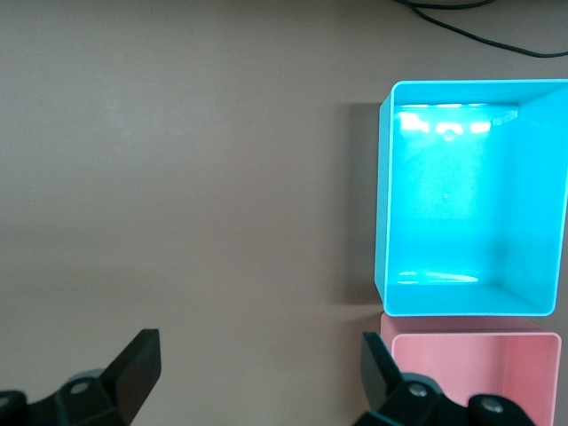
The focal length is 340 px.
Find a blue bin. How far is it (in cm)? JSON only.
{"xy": [474, 151], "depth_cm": 54.2}
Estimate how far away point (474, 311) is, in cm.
47.9
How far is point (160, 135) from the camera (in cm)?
55.0
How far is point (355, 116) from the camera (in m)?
0.540
